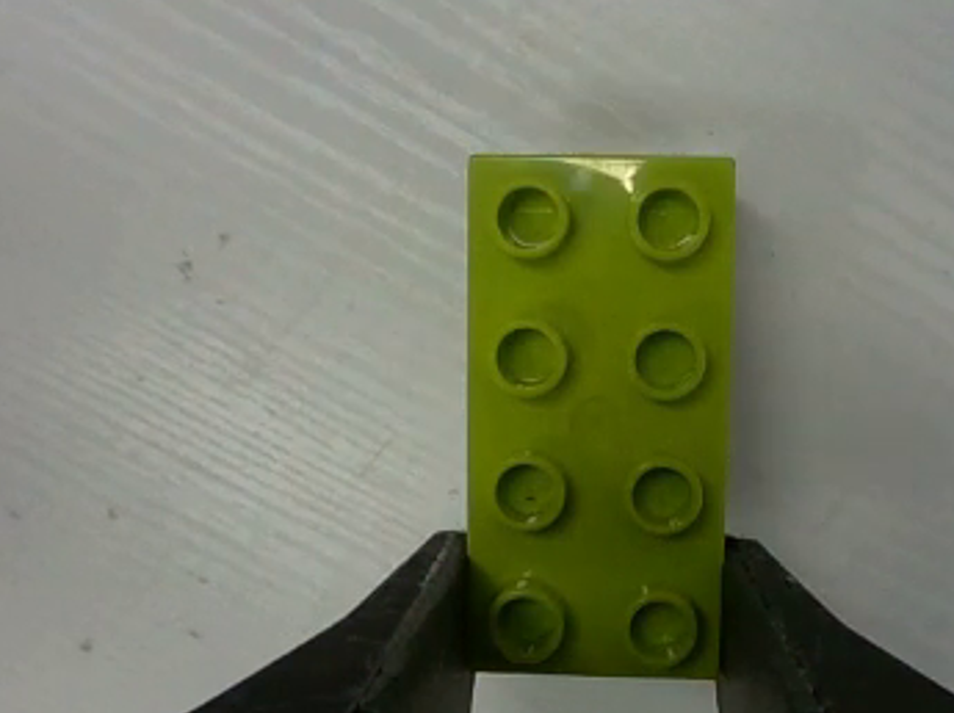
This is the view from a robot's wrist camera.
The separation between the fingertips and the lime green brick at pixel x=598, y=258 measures 4.4 cm.
